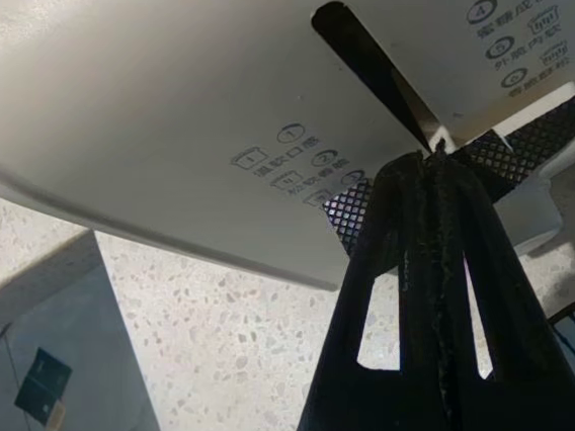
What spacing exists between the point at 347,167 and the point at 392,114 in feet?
0.048

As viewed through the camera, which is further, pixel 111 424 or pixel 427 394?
pixel 111 424

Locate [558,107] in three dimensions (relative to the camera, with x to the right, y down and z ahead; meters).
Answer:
(0.050, -0.020, 0.114)

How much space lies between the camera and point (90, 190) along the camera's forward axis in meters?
0.105

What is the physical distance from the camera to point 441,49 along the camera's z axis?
95mm

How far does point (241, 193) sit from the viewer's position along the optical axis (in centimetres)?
11.5

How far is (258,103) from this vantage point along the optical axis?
0.096 m

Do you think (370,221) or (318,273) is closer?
(370,221)

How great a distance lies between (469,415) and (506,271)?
2.7cm

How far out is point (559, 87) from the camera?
0.118 m

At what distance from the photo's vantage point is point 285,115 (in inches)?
3.90

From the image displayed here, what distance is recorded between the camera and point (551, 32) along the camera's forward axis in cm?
10.1

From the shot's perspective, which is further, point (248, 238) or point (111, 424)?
point (111, 424)

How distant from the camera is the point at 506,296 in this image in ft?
0.293

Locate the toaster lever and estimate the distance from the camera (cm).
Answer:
[537,139], 11.6 cm

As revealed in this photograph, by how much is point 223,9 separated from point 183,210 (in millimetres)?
42

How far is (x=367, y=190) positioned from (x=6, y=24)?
6.6 centimetres

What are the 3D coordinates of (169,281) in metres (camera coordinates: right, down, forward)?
(-0.046, 0.027, 0.271)
